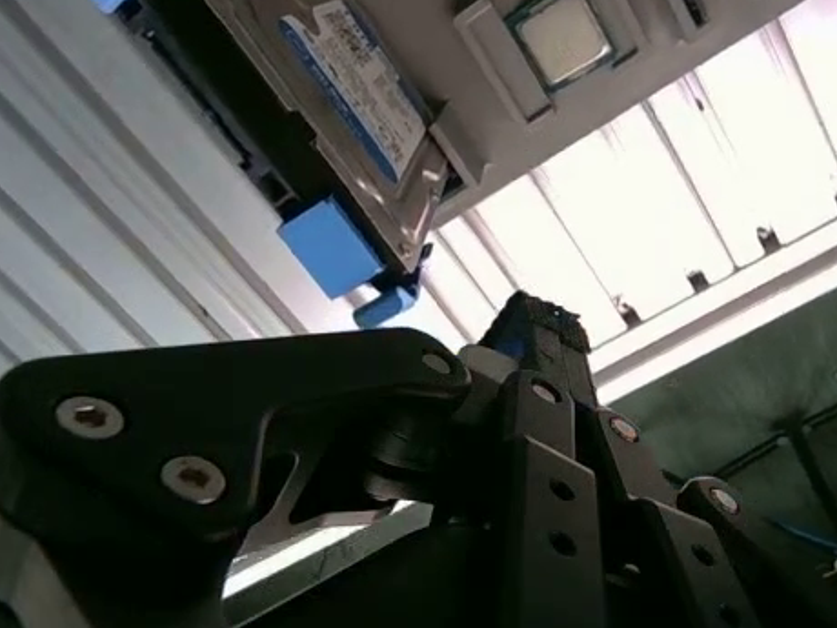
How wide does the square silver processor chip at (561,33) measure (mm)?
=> 32 millimetres.
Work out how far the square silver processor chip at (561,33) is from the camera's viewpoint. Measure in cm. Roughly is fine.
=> 31 centimetres.
